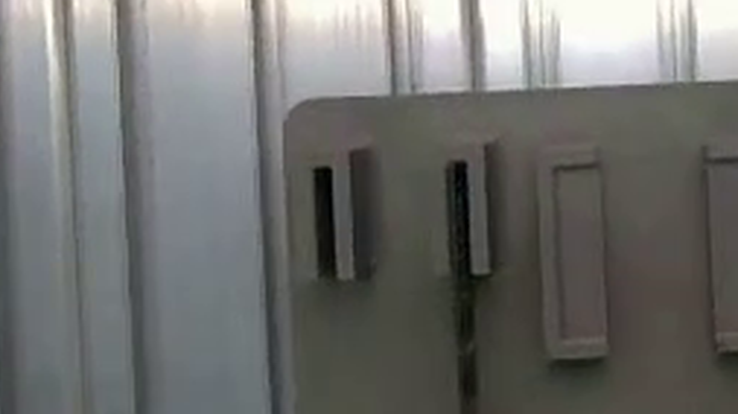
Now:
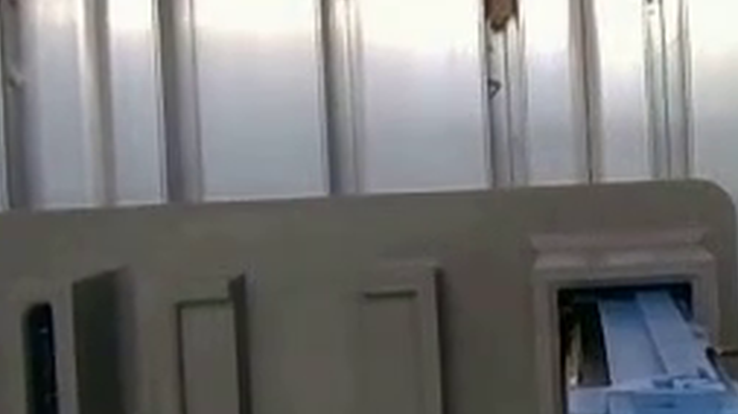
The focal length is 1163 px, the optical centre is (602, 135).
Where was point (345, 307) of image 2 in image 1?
[687, 174]
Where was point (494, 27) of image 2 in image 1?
out of view
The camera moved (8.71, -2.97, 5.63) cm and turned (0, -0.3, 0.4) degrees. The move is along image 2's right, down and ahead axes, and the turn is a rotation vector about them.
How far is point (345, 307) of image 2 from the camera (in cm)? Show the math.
In image 1: (687, 174)
Lens distortion: small
Without the rotation = (687, 174) rotated by (0, 0.3, -0.4) degrees = (693, 173)
Parallax in x = 693 - 345 = 348 px
Pixels from centre = 693 - 602 = 91 px
Depth = (focal length × move right - pixels from centre × move ahead) / parallax = (1163 × 8.71 - 91 × 5.63) / 348 = (10129.73 - 512.33) / 348 = 9617.4 / 348 = 27.6 cm
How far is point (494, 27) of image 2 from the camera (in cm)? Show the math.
In image 1: out of view, so can't triangulate
Depth ≈ 28.7 cm
